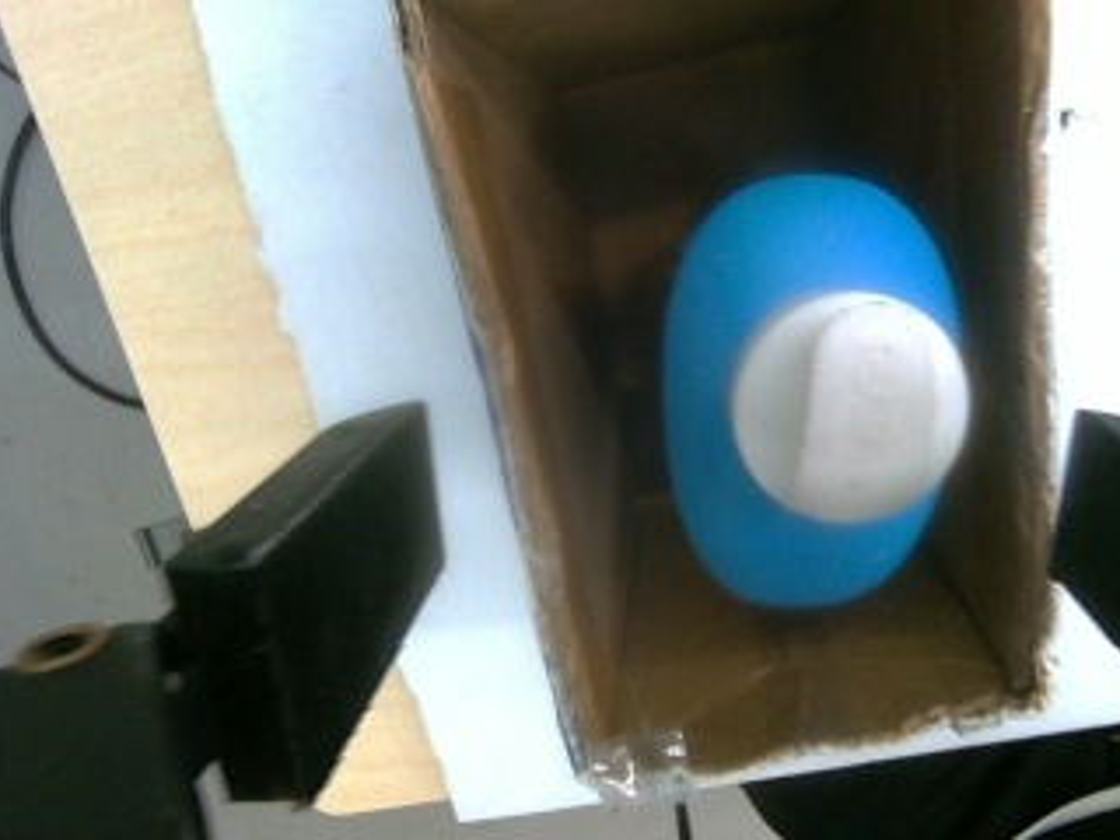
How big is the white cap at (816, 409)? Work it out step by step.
Real span: about 3.2 cm
Edges: (733, 409), (967, 409)
Span in pixels = 967 - 733 = 234 px
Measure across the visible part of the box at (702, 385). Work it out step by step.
Real span: about 9.7 cm
Edges: (490, 389), (1046, 381)
Span in pixels = sqrt((1046 - 490)^2 + (389 - 381)^2) = 556 px
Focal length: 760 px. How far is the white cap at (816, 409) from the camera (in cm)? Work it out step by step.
Depth = focal length * real span / span in pixels = 760 * 3.2 / 234 = 10.4 cm
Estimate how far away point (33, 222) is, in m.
0.93
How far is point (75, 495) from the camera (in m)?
1.02
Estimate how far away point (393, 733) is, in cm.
33.9
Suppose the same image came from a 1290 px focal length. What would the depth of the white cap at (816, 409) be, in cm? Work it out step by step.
Depth = focal length * real span / span in pixels = 1290 * 3.2 / 234 = 17.6 cm
